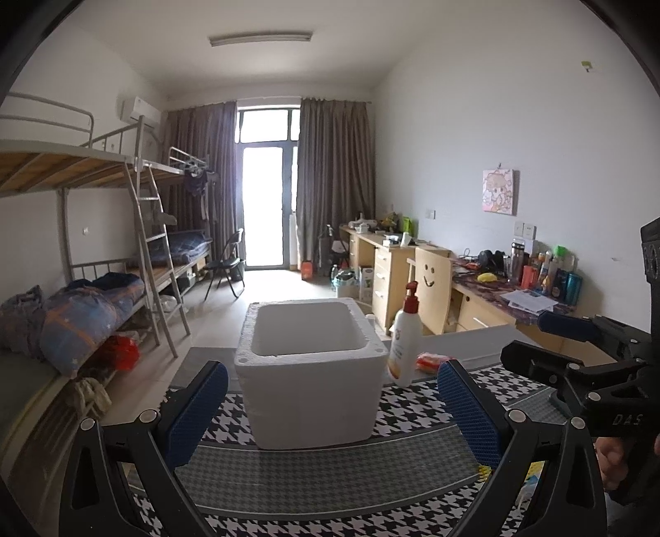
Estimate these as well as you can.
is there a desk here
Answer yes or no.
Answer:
Yes
